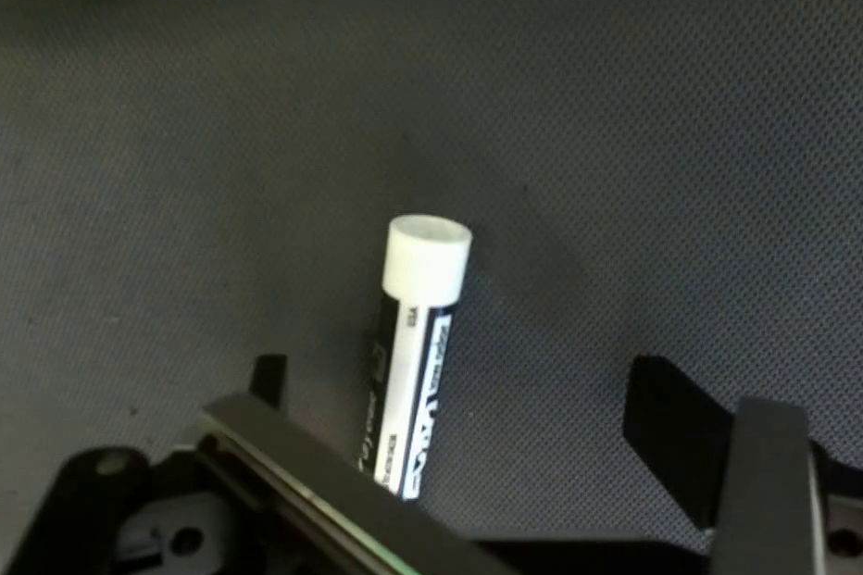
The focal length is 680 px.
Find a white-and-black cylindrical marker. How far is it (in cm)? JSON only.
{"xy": [430, 239], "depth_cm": 15.6}
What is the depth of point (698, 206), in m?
0.158
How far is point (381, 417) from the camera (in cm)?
17.9
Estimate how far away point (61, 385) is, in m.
0.210
